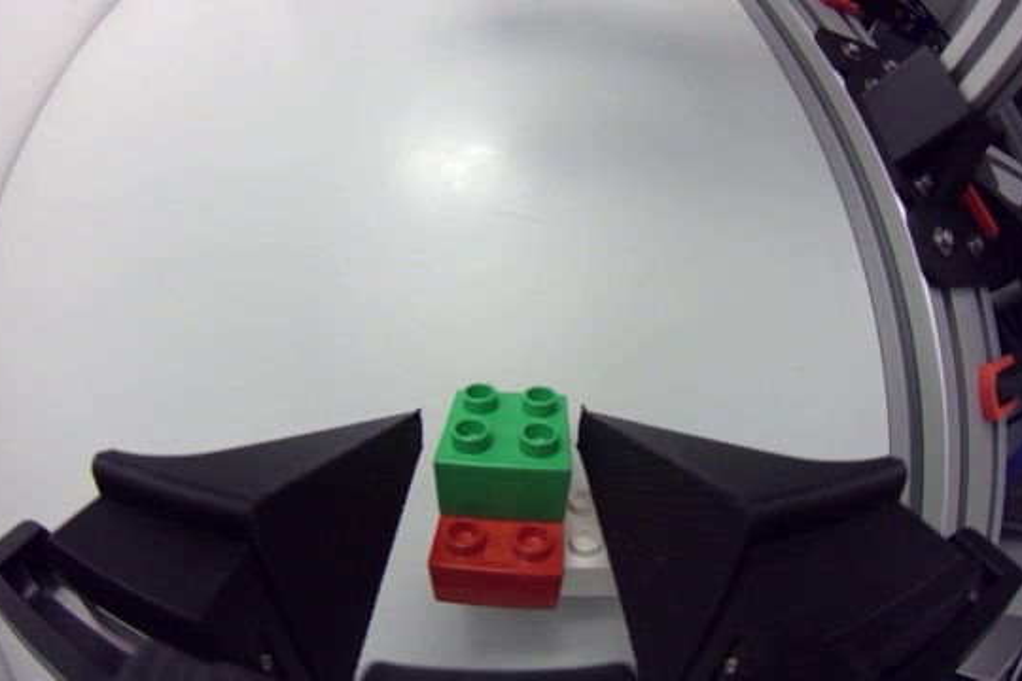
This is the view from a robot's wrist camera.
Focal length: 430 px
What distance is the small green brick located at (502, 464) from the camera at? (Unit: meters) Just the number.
0.115
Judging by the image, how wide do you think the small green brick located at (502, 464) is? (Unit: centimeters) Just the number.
3.8
